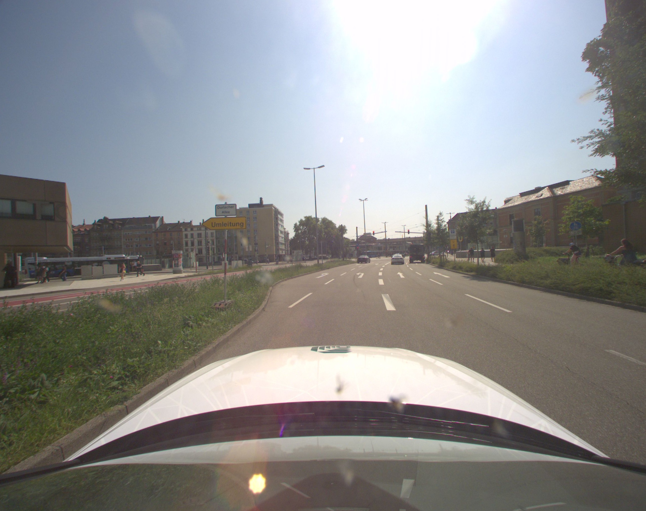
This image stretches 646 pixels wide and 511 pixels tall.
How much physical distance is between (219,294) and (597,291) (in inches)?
475

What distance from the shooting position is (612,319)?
5317mm

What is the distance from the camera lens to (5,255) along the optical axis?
1878cm

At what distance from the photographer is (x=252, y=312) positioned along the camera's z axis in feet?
19.8

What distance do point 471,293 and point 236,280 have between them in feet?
35.3

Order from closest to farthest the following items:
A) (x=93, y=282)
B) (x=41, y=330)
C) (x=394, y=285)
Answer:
(x=41, y=330) < (x=394, y=285) < (x=93, y=282)

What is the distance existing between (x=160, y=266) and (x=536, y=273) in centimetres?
5927

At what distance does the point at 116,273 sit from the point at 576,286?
36.3 meters

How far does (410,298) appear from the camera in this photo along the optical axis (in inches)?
329

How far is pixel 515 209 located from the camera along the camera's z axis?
5525 centimetres

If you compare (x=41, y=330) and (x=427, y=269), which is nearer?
(x=41, y=330)

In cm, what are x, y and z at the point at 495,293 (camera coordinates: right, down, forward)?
(618, 144, 888)

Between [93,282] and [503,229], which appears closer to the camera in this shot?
[93,282]

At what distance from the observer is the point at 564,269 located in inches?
348

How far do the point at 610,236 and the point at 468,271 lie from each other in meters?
15.6

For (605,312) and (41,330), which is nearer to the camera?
(41,330)

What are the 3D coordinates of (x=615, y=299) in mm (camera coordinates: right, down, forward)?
(7850, 1205, 6587)

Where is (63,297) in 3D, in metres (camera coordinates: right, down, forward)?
(-12.40, 2.03, 11.35)

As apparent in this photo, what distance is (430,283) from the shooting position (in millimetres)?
12528

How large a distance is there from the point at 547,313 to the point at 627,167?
448 centimetres

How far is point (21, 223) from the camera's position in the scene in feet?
54.2

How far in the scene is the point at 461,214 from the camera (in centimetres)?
1698

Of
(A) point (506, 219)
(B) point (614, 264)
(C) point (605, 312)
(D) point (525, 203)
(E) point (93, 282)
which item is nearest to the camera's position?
(C) point (605, 312)
